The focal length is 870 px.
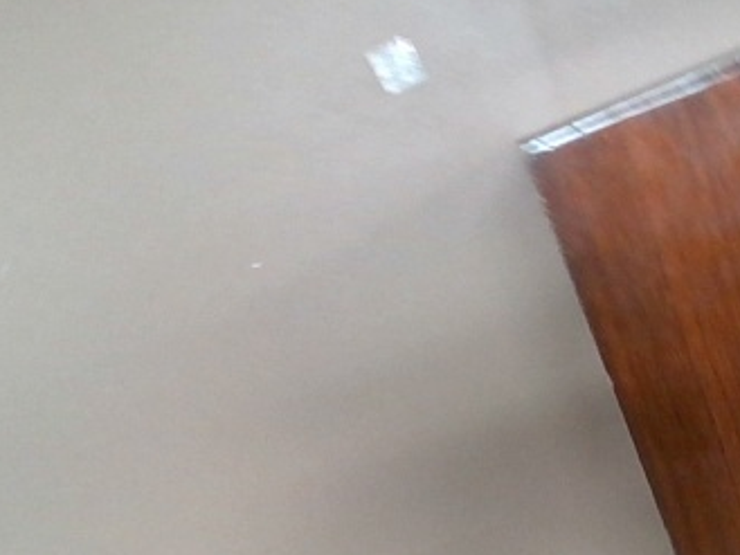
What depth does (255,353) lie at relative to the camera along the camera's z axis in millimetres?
628

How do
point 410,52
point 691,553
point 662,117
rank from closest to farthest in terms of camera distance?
point 662,117 < point 691,553 < point 410,52

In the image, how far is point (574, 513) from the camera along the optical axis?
1.991ft

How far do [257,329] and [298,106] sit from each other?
15.6 cm

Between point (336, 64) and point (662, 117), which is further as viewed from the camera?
point (336, 64)

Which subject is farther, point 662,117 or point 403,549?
point 403,549

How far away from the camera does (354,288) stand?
1.998 feet

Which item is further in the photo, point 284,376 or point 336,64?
point 284,376

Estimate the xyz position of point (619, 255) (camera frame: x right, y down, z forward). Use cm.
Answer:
(10.9, -1.0, 37.3)

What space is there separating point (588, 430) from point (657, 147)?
286 mm

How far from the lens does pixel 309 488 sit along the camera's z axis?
637 millimetres

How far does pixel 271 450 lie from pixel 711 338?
14.19 inches

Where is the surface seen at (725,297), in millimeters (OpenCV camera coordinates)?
(156, 9, 369)

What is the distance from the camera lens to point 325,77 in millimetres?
591

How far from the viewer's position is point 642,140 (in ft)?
1.197

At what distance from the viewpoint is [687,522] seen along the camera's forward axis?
386 mm

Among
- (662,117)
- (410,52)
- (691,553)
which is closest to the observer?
(662,117)

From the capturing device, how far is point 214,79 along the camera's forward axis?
60.3 centimetres

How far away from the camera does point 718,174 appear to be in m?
0.362

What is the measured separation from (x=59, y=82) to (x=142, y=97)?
2.31 inches

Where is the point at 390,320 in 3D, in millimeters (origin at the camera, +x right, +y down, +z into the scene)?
(15, 30, 608)

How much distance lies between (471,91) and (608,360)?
254 millimetres

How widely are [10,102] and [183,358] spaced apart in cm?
21.0
